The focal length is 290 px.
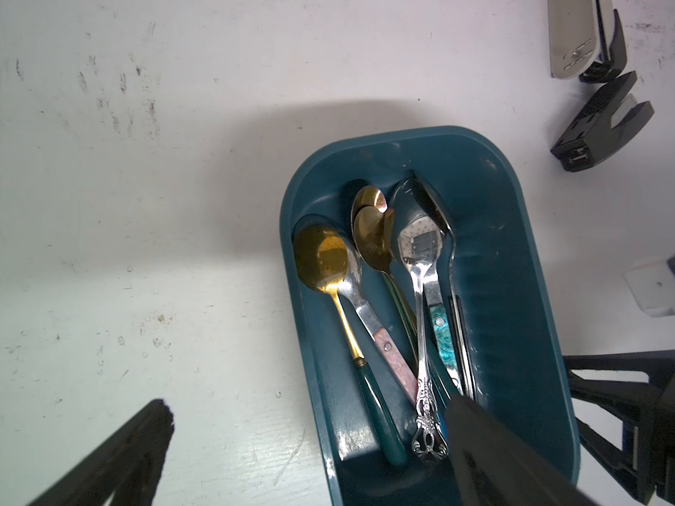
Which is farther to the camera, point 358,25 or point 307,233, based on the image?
point 358,25

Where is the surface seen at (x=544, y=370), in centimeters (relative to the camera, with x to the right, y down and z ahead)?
(13.9, 7.4, 21.0)

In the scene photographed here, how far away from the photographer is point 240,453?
0.201m

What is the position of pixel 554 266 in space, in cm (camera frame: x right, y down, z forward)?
(20.7, 1.2, 29.7)

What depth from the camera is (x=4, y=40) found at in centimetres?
17.2

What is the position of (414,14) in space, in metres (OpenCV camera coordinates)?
(0.071, -0.208, 0.272)

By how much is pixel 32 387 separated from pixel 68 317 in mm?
44

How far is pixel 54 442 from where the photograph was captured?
16.7 centimetres

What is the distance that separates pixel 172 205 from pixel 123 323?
82 mm

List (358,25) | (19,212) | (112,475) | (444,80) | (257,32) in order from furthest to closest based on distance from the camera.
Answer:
1. (444,80)
2. (358,25)
3. (257,32)
4. (19,212)
5. (112,475)

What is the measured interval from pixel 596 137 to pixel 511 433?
317 mm

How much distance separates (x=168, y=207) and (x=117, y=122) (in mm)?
66

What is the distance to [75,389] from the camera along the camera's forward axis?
17.2 cm

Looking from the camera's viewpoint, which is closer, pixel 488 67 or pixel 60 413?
pixel 60 413

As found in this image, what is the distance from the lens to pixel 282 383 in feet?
0.699

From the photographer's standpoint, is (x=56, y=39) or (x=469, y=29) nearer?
(x=56, y=39)

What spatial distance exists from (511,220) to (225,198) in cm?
20.4

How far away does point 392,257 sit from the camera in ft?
0.772

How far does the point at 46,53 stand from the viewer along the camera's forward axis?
0.588 feet

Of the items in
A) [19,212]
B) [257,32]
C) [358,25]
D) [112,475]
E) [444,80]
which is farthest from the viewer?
[444,80]

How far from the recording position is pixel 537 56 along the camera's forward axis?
0.313 m

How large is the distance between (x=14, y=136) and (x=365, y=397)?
0.973 ft

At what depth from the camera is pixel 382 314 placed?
239mm
